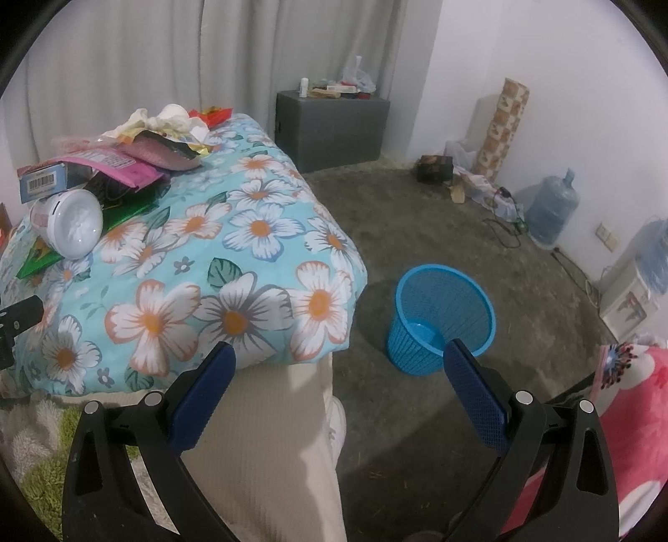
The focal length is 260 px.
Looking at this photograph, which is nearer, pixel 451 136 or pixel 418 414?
pixel 418 414

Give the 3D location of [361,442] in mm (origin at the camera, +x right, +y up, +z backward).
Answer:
(51, -381, -501)

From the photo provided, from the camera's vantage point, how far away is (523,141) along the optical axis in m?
1.105

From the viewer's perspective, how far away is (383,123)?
1.258 m

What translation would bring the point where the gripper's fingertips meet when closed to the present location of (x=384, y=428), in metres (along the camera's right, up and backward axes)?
(0.106, -0.323, -0.399)

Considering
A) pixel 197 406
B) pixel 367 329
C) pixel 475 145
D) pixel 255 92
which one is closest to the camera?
pixel 197 406

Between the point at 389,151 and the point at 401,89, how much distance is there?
0.423 metres

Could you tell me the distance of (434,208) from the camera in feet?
3.872

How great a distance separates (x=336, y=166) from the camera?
1.321 metres

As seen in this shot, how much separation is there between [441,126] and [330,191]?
90.9 centimetres

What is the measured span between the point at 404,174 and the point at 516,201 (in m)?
0.750

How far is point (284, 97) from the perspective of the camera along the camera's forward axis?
40.78 inches

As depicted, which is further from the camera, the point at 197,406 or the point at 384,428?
the point at 384,428

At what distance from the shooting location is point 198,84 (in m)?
0.790

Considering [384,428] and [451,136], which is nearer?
[384,428]

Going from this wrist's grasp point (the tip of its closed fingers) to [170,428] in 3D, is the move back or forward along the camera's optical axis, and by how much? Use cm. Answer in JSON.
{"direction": "back", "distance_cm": 7.8}

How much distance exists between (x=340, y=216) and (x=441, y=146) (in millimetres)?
1027

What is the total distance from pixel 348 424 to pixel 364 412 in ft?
0.161

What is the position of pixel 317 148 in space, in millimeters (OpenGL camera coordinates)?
(-106, 638, -1169)

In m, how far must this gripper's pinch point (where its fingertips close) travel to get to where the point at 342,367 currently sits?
0.531

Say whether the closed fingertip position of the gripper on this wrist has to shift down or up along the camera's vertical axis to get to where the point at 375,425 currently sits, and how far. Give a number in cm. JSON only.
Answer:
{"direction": "down", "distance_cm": 31.6}

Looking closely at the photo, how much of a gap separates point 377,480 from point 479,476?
27.7 cm

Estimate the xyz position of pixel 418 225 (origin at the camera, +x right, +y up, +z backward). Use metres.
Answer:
(0.340, 0.219, -1.063)

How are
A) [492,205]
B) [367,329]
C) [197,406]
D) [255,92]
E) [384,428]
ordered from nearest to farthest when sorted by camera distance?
[197,406] → [384,428] → [367,329] → [255,92] → [492,205]

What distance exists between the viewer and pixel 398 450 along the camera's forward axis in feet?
1.614

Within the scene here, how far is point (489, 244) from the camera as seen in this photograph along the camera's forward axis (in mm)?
1058

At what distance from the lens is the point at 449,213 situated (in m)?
1.172
